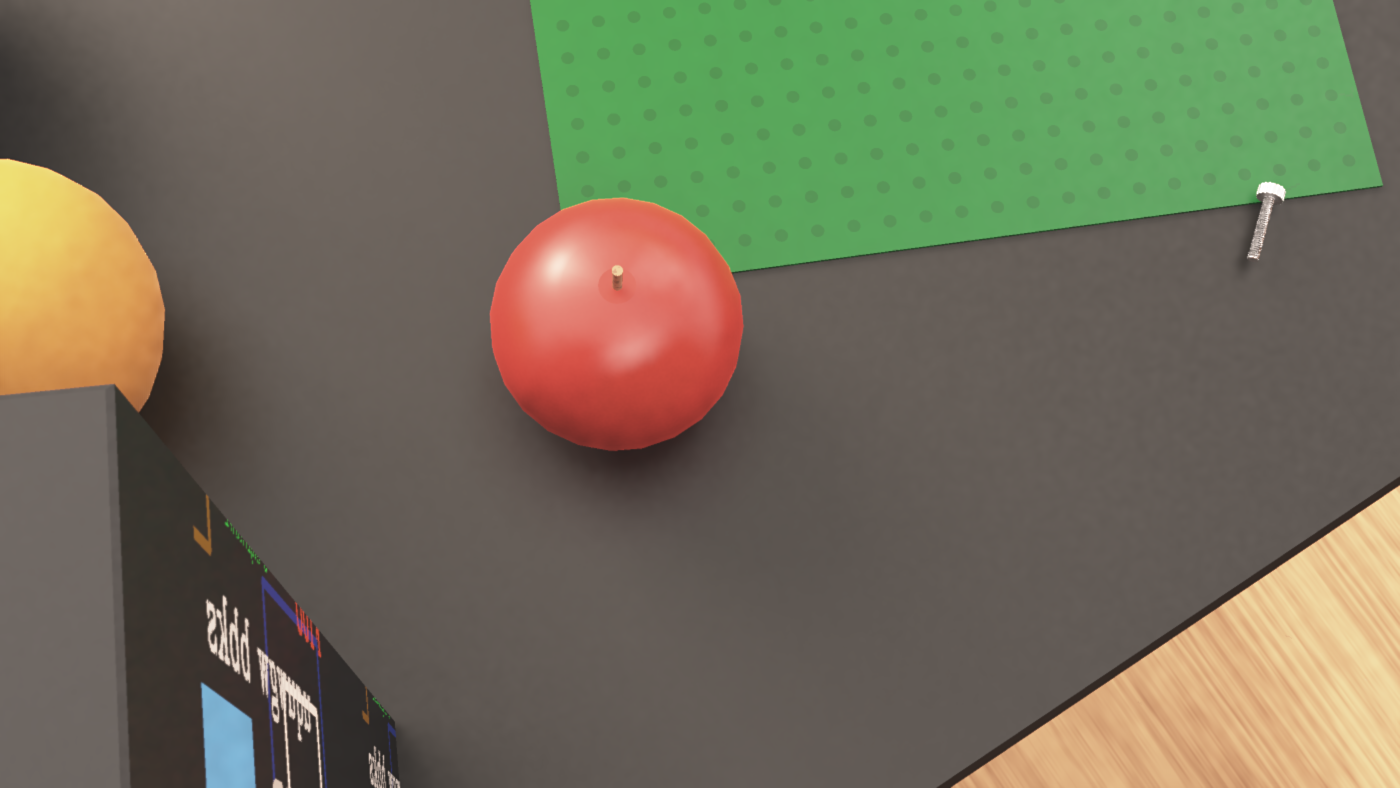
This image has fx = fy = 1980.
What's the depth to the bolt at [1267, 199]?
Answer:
52.4cm
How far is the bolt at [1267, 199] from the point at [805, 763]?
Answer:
19.3cm
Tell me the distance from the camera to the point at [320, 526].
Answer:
49.4cm
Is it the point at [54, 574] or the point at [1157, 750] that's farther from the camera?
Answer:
the point at [1157, 750]
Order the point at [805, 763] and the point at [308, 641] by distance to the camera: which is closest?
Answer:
the point at [308, 641]
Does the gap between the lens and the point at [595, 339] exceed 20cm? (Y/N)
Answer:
Y
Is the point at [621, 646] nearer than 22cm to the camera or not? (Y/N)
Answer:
N
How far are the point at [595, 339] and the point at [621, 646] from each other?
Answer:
8.3cm
